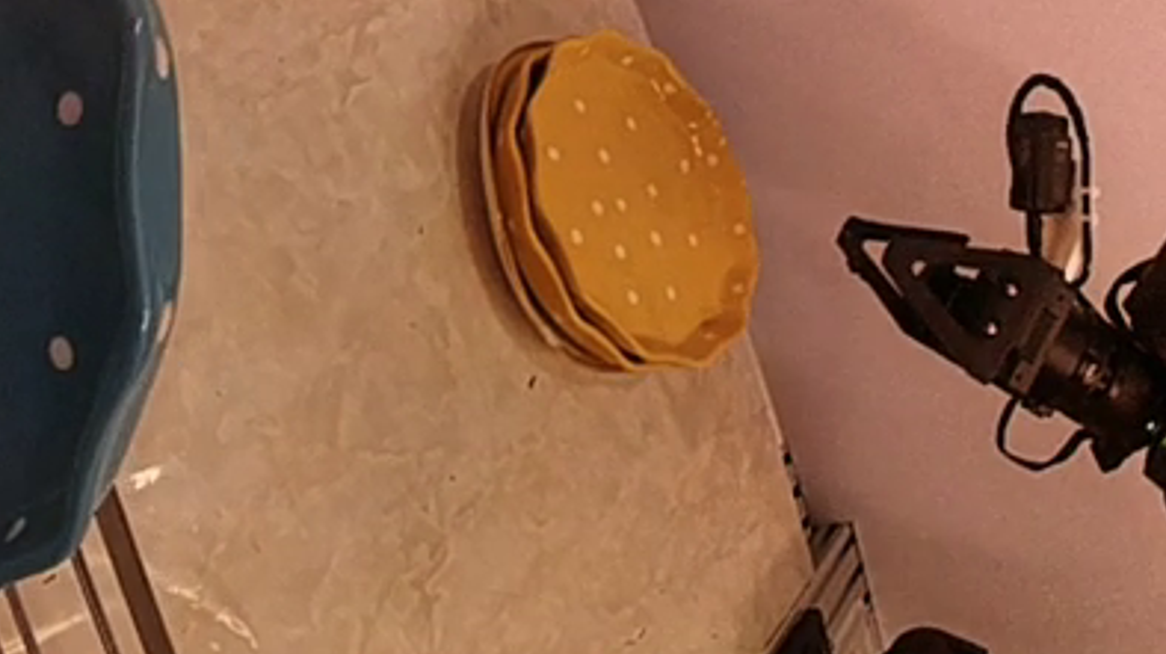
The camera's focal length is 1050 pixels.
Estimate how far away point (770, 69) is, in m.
0.751
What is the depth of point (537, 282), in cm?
52.1
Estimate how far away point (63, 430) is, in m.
0.197
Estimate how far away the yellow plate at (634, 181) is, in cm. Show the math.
Physical size ≈ 19.1 cm
Opposite edges: (570, 43), (709, 360)
Size in the image = sqrt((709 - 570)^2 + (360 - 43)^2) = 346 px
Depth = focal length * physical size / size in the image = 1050 * 19.1 / 346 = 58.0 cm
